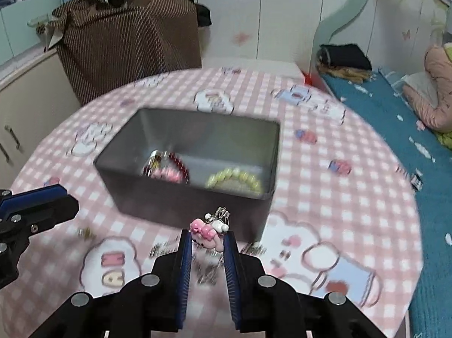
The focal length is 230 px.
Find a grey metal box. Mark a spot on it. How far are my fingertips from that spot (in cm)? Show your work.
Where the fingertips would meet: pixel (206, 243), depth ≈ 12.9 cm
Grey metal box: pixel (212, 143), depth ≈ 24.5 cm
Ahead = object depth − fingertip depth = 24.5 − 12.9 = 11.6 cm
Right of the fingertips ≈ 0.7 cm
Down from the fingertips ≈ -7.5 cm
Total distance = √(ahead² + right² + down²) = √(11.6² + 0.7² + (-7.5)²) = 13.8 cm
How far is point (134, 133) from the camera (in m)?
0.23
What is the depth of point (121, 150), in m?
0.21
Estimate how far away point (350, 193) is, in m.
0.22
